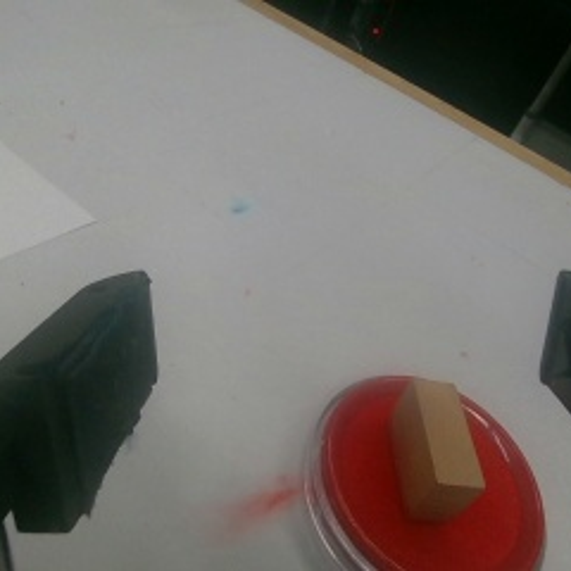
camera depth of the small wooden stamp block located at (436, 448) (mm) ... 142
